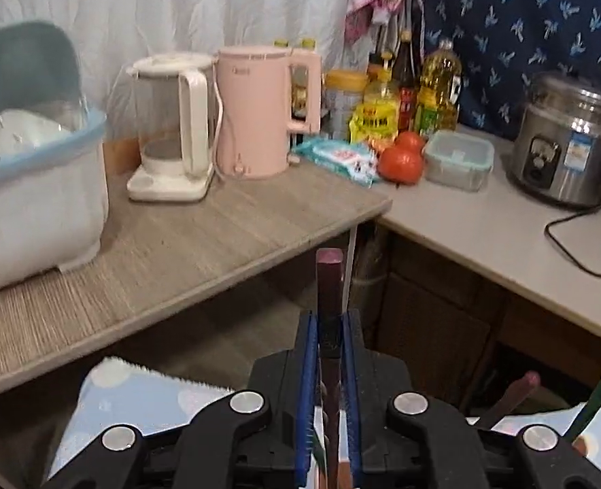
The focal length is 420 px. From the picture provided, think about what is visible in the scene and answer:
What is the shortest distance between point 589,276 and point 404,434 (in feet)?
2.211

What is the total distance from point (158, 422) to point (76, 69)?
45.3 centimetres

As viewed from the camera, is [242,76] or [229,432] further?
[242,76]

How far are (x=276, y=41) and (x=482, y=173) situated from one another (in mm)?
537

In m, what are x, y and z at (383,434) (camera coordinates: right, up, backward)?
(0.015, -0.036, -0.072)

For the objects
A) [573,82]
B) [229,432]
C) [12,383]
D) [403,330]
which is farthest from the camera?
[403,330]

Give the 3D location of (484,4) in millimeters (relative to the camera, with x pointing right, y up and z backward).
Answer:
(508, 665, -946)

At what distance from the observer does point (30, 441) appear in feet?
1.919

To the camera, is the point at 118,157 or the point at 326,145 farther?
the point at 326,145

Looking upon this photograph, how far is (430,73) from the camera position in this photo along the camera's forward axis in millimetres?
894

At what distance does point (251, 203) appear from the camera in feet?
2.245

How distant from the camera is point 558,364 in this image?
2.089 ft

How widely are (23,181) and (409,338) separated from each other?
853mm

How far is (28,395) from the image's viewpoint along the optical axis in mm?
596

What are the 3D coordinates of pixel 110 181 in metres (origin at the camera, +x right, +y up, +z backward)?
(-0.359, 0.113, -0.725)

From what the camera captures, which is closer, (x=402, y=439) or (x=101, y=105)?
(x=402, y=439)

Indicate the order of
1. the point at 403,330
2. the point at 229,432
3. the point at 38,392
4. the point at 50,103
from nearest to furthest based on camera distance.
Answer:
the point at 229,432 < the point at 50,103 < the point at 38,392 < the point at 403,330

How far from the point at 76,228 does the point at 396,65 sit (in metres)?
0.855

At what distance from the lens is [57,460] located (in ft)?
1.074

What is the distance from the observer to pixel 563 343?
2.006 ft

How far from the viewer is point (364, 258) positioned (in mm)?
909

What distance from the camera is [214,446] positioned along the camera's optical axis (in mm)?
66

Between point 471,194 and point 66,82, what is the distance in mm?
759
